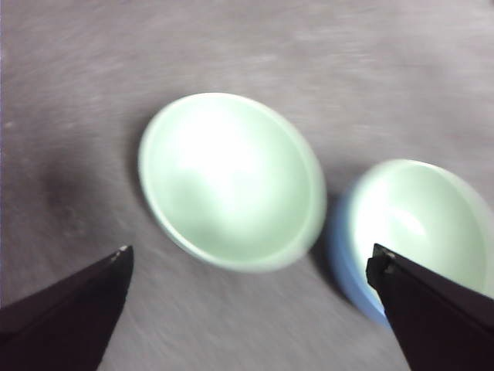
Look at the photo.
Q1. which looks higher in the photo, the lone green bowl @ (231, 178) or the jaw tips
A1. the lone green bowl @ (231, 178)

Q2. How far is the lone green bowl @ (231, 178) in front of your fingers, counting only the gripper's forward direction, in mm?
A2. approximately 178 mm

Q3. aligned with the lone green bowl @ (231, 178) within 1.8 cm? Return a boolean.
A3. false

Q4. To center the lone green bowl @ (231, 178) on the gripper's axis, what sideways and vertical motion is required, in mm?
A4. 18 mm to the left, 30 mm down

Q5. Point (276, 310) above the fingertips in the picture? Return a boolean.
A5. false

